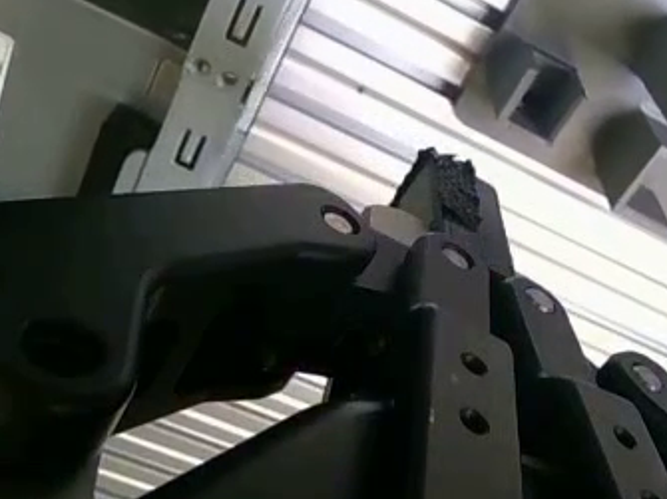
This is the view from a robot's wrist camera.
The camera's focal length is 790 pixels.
Say the depth of pixel [188, 476]. Use centimetres. Tell me briefly.
Answer:
About 7.2 cm.
I'd like the distance from the camera to pixel [20, 92]. Use centimetres. Tell me briefly.
Answer:
About 22.1 cm from the camera.
camera to pixel [150, 247] distance pls
Use centimetres. Answer in a sentence.
Answer:
The depth is 8.8 cm.
